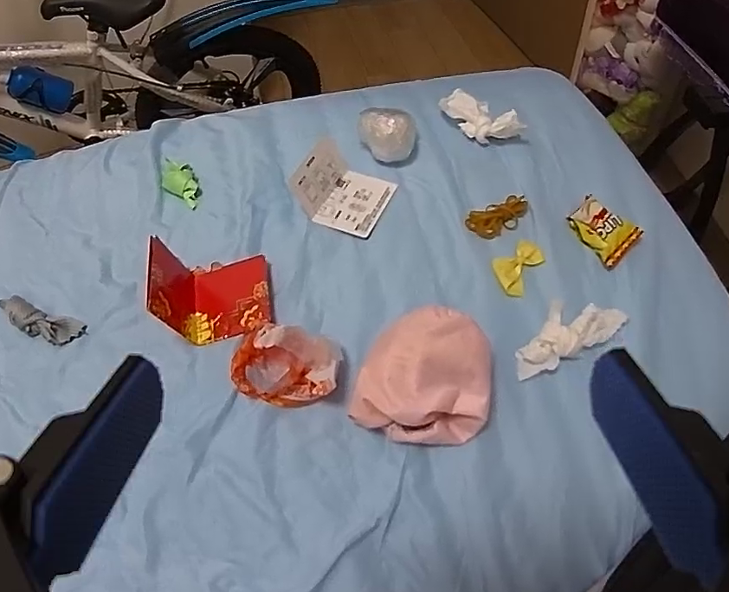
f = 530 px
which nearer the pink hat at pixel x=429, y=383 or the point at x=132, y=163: the pink hat at pixel x=429, y=383
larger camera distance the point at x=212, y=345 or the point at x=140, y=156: the point at x=140, y=156
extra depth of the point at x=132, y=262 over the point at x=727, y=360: 0.102m
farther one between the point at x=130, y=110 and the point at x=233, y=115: the point at x=130, y=110
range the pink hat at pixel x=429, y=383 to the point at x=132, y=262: 0.365m
